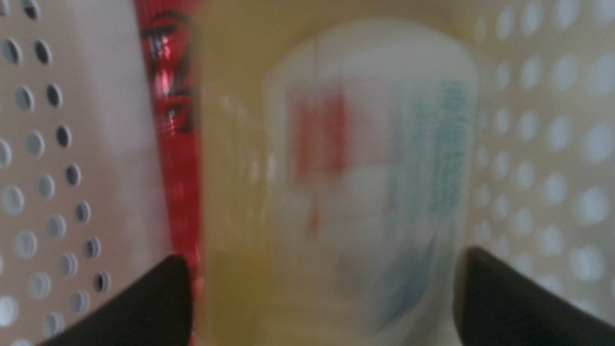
Tell me how far into the scene the blurred yellowish tea bottle at [336, 173] sits, measured from the camera. Use inches.
Answer:
roughly 8.0 in
Report the depth value at pixel [271, 251]. Use inches.
Answer:
roughly 8.2 in
distance from pixel [271, 251] to the red can at [168, 115]? Use inches.
Answer:
roughly 3.1 in
What's the distance from my viewpoint to pixel [271, 220]? Use inches.
Answer:
roughly 8.2 in
is the basket wall at [58, 193] nearer to camera compared to the red can at [168, 115]
Answer:
yes
How much is the distance from the blurred yellowish tea bottle at [336, 173] to the basket wall at [58, 193]? Use inches.
Answer:
roughly 4.6 in
From the camera, how far is pixel [289, 122]? Use inches.
Answer:
roughly 7.9 in
